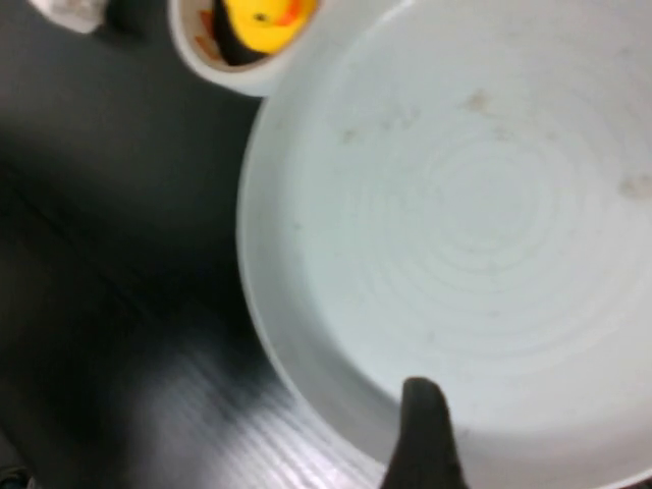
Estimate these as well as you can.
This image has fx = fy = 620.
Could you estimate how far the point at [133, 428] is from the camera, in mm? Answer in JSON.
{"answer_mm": 308}
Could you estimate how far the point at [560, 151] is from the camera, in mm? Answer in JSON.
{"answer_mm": 209}
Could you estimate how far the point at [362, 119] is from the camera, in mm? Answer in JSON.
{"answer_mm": 244}
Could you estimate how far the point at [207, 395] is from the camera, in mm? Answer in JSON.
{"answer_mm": 283}
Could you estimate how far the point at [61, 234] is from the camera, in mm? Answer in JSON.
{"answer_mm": 341}
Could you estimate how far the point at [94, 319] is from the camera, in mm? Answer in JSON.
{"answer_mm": 325}
